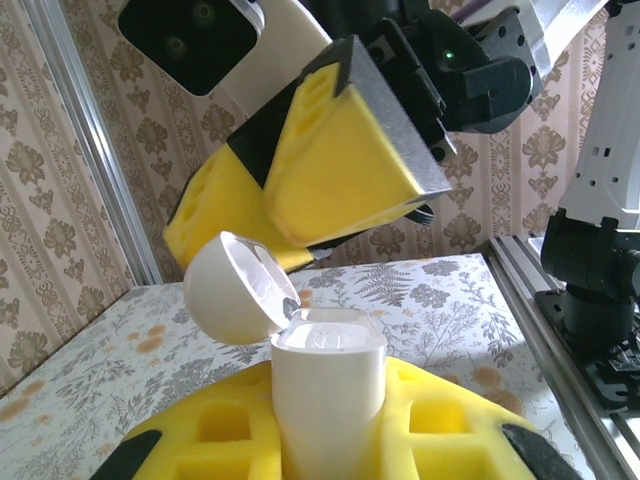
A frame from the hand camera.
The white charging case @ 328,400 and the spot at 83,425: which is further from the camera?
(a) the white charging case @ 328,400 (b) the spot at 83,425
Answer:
(b)
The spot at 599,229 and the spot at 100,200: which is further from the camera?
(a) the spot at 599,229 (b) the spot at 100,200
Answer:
(b)
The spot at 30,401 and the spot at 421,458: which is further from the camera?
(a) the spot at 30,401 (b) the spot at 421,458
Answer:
(a)
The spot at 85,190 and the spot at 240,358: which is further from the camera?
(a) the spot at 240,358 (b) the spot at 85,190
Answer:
(b)
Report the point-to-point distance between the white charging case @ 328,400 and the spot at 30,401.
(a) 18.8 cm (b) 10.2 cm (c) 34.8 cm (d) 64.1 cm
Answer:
(d)
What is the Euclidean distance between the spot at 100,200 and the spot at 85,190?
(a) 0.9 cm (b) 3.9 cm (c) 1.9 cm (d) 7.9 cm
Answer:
(b)
